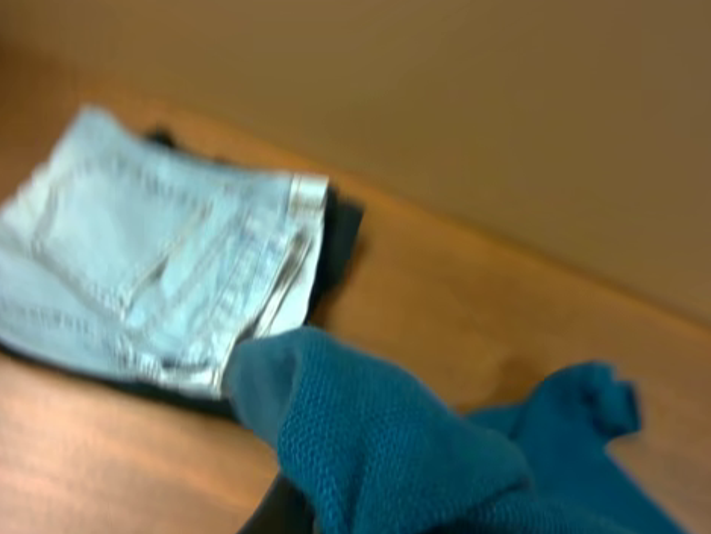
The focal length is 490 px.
The depth of the point at x=607, y=117 is 44 cm.
The actual distance between the point at x=340, y=25 and the point at x=9, y=223 is close to 34 cm.
The point at x=64, y=493 has a depth from the camera of 38 cm.
The distance between the lens and the point at x=435, y=153 is 54 cm.
The depth of the point at x=55, y=395 is 41 cm.
The range from the camera to the point at x=9, y=223 is 42 cm.
A string stretched from the point at x=435, y=153 to the point at x=55, y=395 would measure 43 cm.
As for the point at x=270, y=150 and the point at x=340, y=25, the farther away is the point at x=270, y=150.
